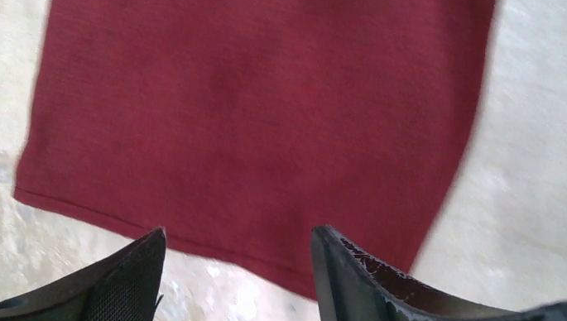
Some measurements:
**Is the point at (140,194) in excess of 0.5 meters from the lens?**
no

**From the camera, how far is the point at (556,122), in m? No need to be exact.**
0.19 meters

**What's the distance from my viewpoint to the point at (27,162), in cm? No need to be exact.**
24 centimeters

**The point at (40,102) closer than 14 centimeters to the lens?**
no

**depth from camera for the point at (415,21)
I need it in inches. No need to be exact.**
8 inches

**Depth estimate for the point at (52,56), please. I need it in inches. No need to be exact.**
9 inches

